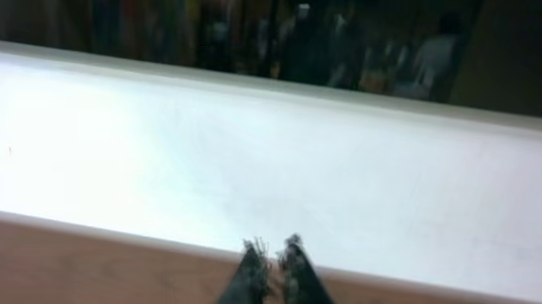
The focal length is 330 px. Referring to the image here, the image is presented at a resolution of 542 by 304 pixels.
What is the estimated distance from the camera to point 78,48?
0.603m

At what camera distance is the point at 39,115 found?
0.613 metres

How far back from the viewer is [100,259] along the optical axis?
2.130 ft

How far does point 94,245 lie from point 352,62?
64.6 cm

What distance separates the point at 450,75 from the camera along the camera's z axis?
0.578m

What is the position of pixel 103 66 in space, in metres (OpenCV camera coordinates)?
(-0.298, -0.152, 0.571)

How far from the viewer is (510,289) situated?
685 mm

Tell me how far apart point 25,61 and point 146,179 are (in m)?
0.299

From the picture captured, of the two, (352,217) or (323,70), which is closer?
(323,70)

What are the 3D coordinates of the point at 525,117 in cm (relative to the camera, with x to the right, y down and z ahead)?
(45.9, -6.3, 58.5)

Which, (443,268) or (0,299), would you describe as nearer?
(0,299)

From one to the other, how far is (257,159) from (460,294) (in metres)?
0.528

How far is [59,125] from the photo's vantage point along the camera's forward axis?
2.028 ft

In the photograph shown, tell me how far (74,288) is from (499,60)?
2.820 ft

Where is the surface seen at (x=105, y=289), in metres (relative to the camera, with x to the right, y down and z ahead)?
(-0.307, 0.255, 0.585)

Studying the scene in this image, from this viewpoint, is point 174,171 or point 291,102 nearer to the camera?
point 291,102

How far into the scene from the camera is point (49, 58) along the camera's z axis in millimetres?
571

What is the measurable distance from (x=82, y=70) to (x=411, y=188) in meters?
0.646

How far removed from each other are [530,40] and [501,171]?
0.230 metres

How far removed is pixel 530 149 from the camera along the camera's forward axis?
22.73 inches

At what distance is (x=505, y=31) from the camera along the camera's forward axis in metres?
0.549
